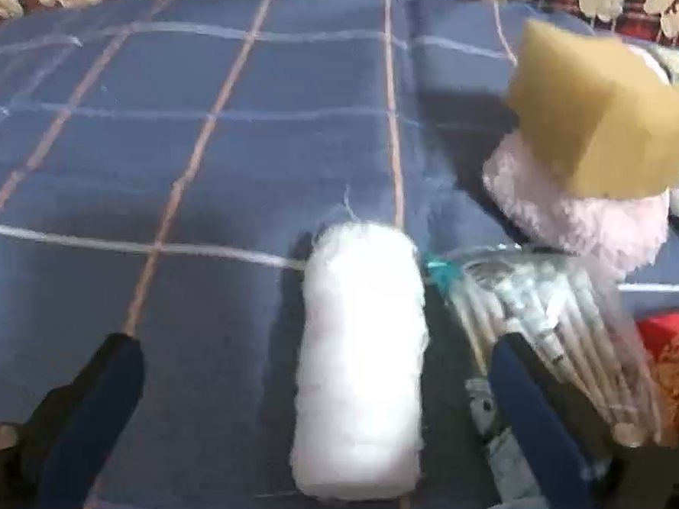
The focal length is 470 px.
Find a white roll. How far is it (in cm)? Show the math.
Position in the image: (364, 297)
Opposite edges: (299, 358), (421, 365)
Apparent span = √((421 − 299)² + (365 − 358)²) = 122 px
Real span ≈ 3.2 cm
Distance from the camera = focal length × real span ÷ apparent span = 470 × 3.2 ÷ 122 = 12.3 cm
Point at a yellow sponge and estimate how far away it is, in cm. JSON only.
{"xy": [602, 125], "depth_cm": 12.3}
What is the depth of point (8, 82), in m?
0.262
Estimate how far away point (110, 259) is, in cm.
16.3
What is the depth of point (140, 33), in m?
0.297
